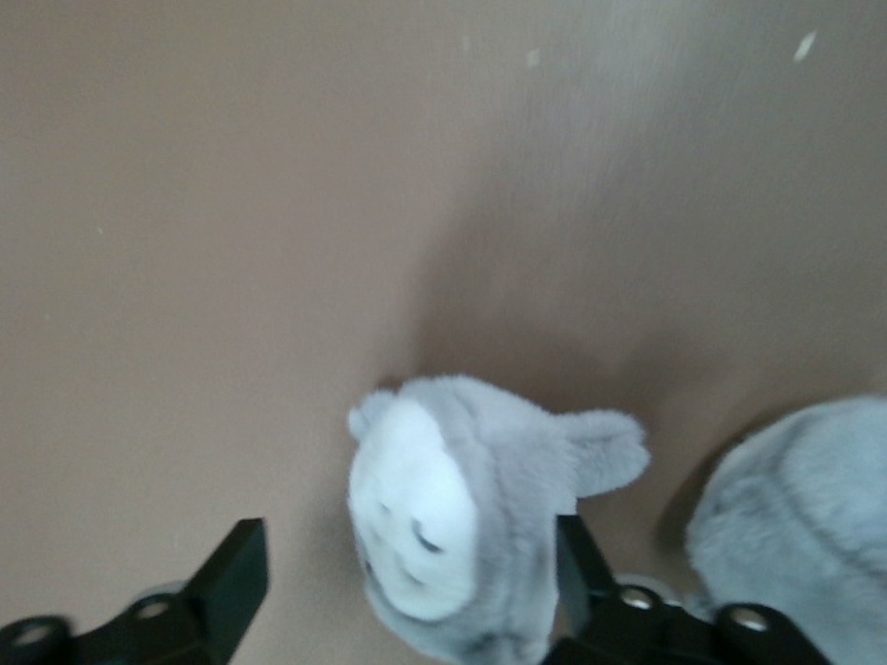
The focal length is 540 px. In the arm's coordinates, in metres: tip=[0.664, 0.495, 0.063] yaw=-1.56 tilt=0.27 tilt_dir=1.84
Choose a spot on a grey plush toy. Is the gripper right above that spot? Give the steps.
Grey plush toy: at (466, 471)
Spot straight below the gripper: (411, 529)
Offset right in the image ≈ 0.019 m
Offset up in the image ≈ 0.023 m
Image right, in the arm's axes = (cos(yaw), sin(yaw)) = (cos(-1.56), sin(-1.56)) = (0.011, -1.000)
Image up, in the arm's axes = (-sin(yaw), cos(yaw)) = (1.000, 0.011)
Move = offset right · image right + offset up · image up = 0.019 · (0.011, -1.000) + 0.023 · (1.000, 0.011) = (0.023, -0.019) m
Target = tip + move = (0.664, 0.495) + (0.023, -0.019) = (0.687, 0.476) m
Length of the move = √(0.023² + (-0.019)²) = 0.030 m
Lined up (within 0.02 m)? 0.030 ≥ 0.02, so no
